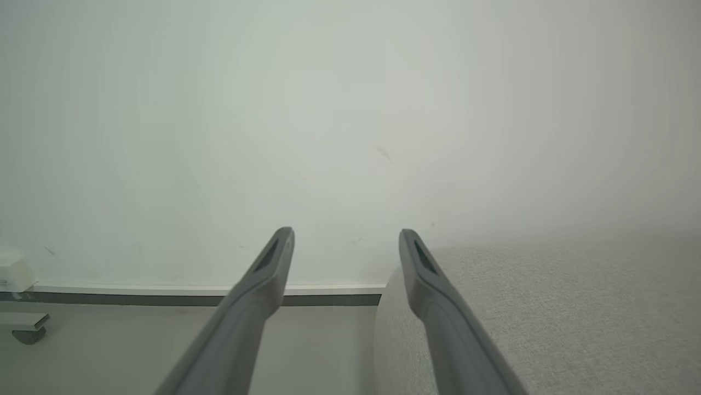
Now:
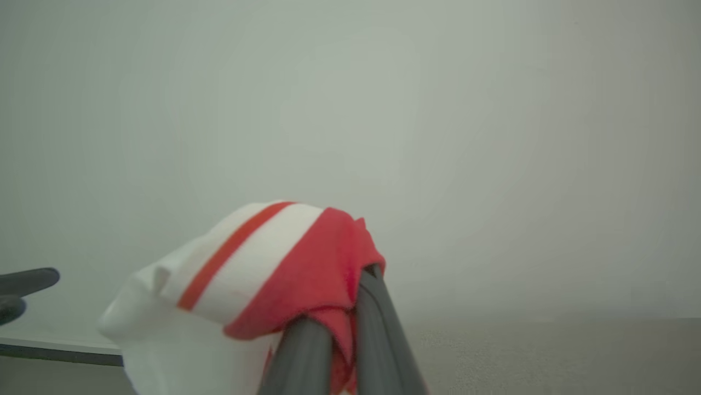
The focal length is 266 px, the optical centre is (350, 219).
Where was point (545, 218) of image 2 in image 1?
[612, 125]
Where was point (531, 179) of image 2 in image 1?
[601, 75]
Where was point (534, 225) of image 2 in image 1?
[599, 133]
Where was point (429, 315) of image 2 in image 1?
[469, 242]
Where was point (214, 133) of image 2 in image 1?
[218, 41]
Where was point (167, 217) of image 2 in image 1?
[182, 149]
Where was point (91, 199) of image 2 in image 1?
[99, 136]
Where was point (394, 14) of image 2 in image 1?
out of view
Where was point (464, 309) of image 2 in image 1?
[509, 233]
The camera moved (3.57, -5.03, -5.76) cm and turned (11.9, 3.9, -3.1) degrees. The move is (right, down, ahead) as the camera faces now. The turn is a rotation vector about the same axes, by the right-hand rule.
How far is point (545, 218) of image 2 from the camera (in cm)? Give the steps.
Same point in image 1: (612, 125)
Lens distortion: too large to triangulate
Depth: about 66.1 cm
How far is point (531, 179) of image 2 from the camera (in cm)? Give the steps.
Same point in image 1: (601, 75)
Lens distortion: too large to triangulate
Depth: about 63.4 cm
